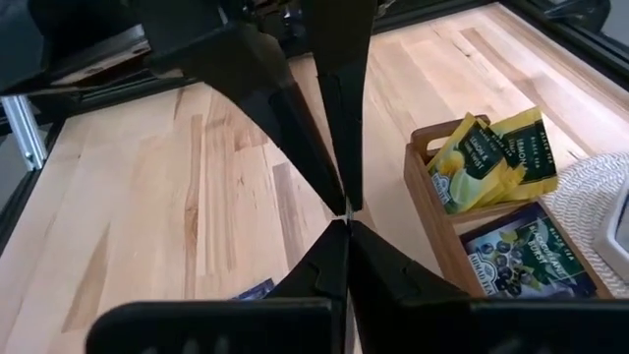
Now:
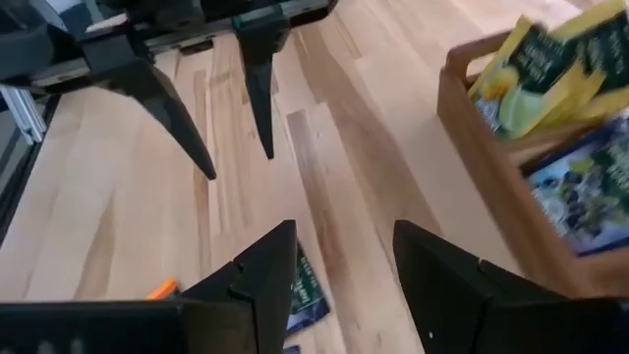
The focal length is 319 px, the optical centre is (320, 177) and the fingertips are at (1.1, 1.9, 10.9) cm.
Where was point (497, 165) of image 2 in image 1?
[445, 232]
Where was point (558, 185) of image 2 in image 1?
[492, 251]
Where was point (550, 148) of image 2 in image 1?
[486, 222]
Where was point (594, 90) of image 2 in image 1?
[519, 179]
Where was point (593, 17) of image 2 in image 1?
[520, 121]
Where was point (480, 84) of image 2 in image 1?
[437, 160]
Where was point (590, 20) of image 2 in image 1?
[518, 123]
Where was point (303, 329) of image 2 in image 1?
out of view
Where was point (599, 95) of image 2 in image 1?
[522, 184]
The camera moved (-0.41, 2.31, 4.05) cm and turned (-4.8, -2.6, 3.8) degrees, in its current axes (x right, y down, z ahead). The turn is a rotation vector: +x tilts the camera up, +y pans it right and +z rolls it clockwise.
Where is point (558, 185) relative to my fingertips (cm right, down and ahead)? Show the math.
Same point in image 1: (492, 251)
Lens distortion: small
Without the rotation = (492, 251) rotated by (4.8, 2.6, -3.8) degrees = (512, 213)
Parallax in x = 512 - 558 = -46 px
Pixels from centre = 512 - 320 = 192 px
Depth = (focal length · move right - pixels from centre · move ahead) / parallax = (319 · (-0.41) - 192 · 4.05) / (-46) = (-130.79 - 777.6) / (-46) = -908.39 / (-46) = 19.7 cm
Right of the camera ≈ 14.9 cm
Down from the camera ≈ 0.5 cm
From the fingertips = (right, down, depth) - fingertips = (14.9, 0.5, 19.7) - (1.1, 1.9, 10.9) = (13.8, -1.4, 8.8) cm
Would the fingertips close on that exact spot? no
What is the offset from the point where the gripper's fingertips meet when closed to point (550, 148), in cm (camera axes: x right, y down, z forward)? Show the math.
Same point in image 1: (486, 222)
Lens distortion: small
Without the rotation = (486, 222) rotated by (4.8, 2.6, -3.8) degrees = (505, 184)
Parallax in x = 505 - 550 = -45 px
Pixels from centre = 505 - 320 = 185 px
Depth = (focal length · move right - pixels from centre · move ahead) / parallax = (319 · (-0.41) - 185 · 4.05) / (-45) = (-130.79 - 749.25) / (-45) = -880.04 / (-45) = 19.6 cm
Right of the camera ≈ 14.3 cm
Down from the camera ≈ -1.8 cm
From the fingertips = (right, down, depth) - fingertips = (14.3, -1.8, 19.6) - (1.1, 1.9, 10.9) = (13.2, -3.7, 8.7) cm
Would the fingertips close on that exact spot? no
